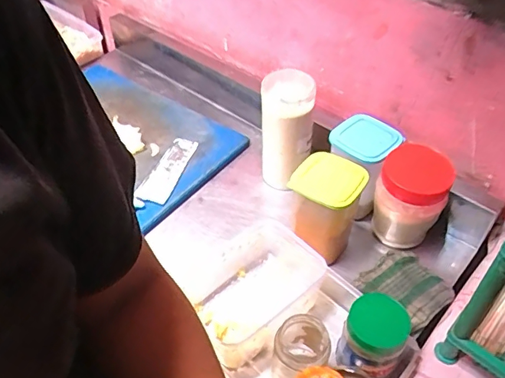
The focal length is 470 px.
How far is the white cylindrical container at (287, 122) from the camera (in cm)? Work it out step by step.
Edge pixels: (287, 68), (287, 189)
True span ≈ 22.5 cm
Span in the image = 189 - 68 = 121 px
Depth = focal length * true span / span in the image = 470 * 22.5 / 121 = 87.4 cm
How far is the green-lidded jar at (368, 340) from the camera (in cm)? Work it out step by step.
Edge pixels: (389, 295), (358, 372)
True span ≈ 10.4 cm
Span in the image = sqrt((389 - 358)^2 + (372 - 295)^2) = 83 px
Depth = focal length * true span / span in the image = 470 * 10.4 / 83 = 58.9 cm
